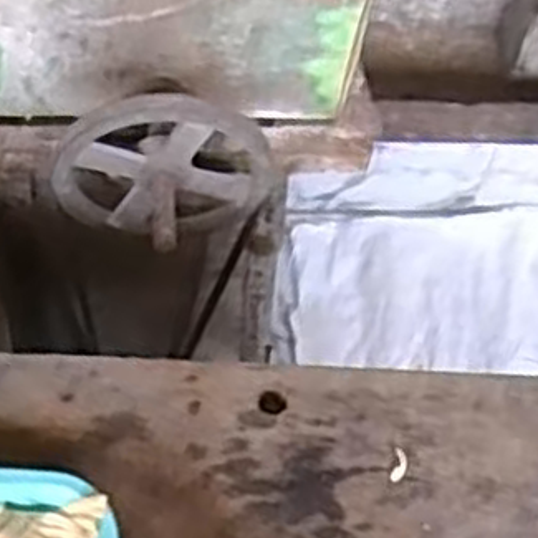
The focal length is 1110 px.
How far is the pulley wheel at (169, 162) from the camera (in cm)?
99.2
